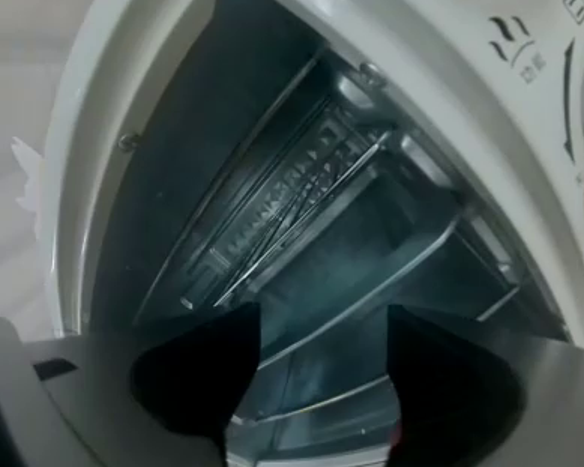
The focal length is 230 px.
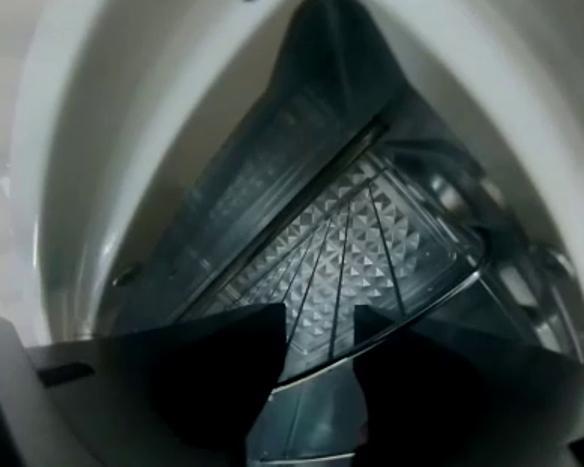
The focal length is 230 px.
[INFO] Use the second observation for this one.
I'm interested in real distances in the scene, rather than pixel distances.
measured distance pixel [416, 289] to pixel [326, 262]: 5.0 in
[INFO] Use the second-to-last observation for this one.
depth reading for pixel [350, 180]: 10.6 in
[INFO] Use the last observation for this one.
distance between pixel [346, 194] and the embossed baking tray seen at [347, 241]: 2.4 in
